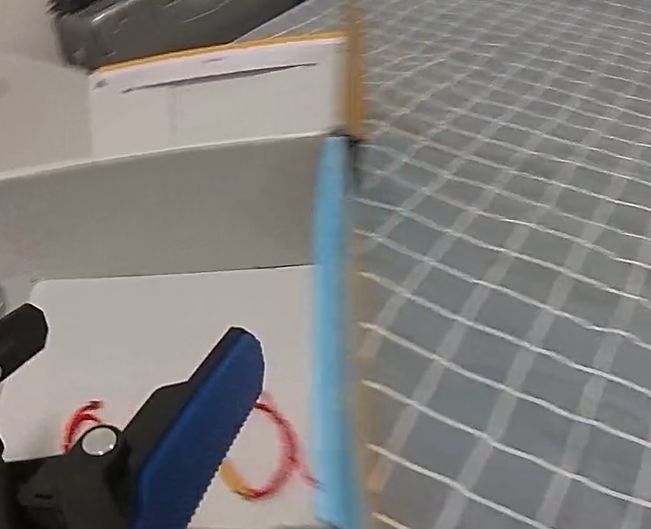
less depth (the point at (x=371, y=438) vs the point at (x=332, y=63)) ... point at (x=371, y=438)
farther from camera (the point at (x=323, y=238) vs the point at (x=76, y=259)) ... point at (x=76, y=259)
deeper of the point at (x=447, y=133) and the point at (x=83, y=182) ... point at (x=447, y=133)
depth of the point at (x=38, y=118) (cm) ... 47.2
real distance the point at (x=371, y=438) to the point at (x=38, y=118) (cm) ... 45.3
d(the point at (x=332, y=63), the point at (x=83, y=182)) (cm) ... 29.8
